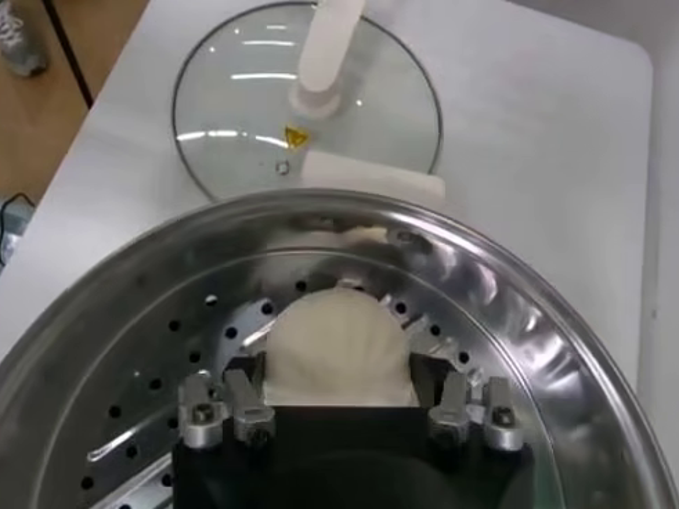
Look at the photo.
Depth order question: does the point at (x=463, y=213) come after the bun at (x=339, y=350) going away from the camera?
yes
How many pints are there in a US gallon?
8 pints
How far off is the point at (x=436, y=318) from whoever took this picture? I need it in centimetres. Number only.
27.3
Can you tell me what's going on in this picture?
A gripper is reaching over a pale, round bun in a perforated metal steamer pan, with a glass lid lying on the white table behind it.
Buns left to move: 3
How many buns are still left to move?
There are 3 buns left to move.
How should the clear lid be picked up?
Gently, by its white handle.
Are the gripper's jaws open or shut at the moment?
The jaws are open, with a gap between them around a pale, round item.
